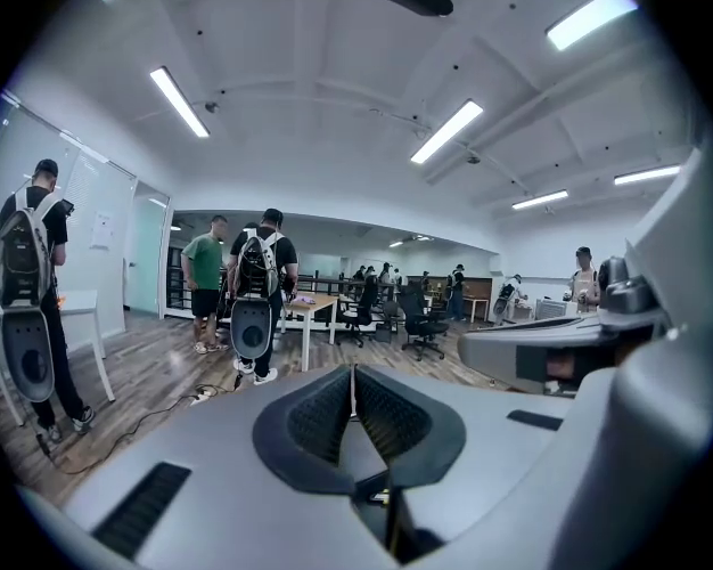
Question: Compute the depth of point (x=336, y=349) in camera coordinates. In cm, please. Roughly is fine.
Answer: Roughly 246 centimeters.

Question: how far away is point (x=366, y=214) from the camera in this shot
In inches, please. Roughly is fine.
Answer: The camera is 130 inches from point (x=366, y=214).

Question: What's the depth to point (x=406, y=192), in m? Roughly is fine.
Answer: Point (x=406, y=192) sits about 3.49 meters away.

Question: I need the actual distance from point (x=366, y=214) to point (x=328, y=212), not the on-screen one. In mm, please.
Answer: About 753 millimeters.

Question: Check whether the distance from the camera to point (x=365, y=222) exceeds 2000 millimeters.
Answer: yes

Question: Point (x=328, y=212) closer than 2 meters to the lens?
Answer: no

